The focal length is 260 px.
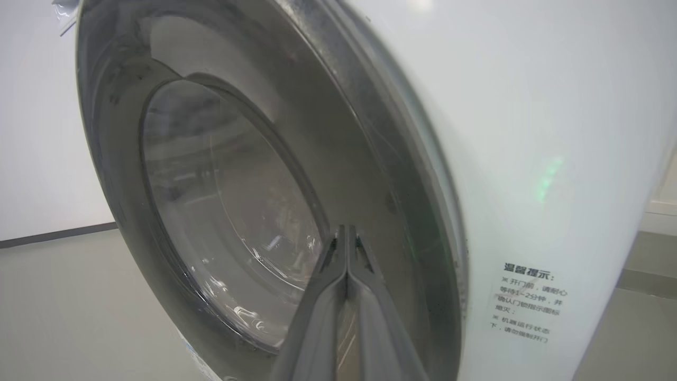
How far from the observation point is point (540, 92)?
91 mm

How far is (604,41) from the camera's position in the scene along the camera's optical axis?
7.8cm

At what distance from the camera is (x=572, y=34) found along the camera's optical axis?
3.20 inches

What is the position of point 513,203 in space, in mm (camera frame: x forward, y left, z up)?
(107, -73, -6)

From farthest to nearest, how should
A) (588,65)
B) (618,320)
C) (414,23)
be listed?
(618,320)
(414,23)
(588,65)

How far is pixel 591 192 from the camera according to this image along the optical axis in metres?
0.092

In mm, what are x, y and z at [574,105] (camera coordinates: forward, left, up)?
(87, -83, 30)

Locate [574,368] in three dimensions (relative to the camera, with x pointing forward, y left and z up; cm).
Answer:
(11.4, -11.1, -8.3)

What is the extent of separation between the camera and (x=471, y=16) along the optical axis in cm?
9.4

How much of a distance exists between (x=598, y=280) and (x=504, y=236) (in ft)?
0.124

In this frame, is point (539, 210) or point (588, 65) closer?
point (588, 65)

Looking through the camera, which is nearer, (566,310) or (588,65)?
(588,65)

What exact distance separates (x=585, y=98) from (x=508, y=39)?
0.033 m

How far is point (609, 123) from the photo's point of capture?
8.4cm

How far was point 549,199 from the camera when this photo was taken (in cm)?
10.0

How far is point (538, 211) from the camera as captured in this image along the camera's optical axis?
0.338 ft

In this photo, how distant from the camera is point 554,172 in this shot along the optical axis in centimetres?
9.6

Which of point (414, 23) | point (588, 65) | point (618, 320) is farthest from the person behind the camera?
point (618, 320)

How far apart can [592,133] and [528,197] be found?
3.1 centimetres

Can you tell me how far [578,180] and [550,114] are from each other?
2.7cm

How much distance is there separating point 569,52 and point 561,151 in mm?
34
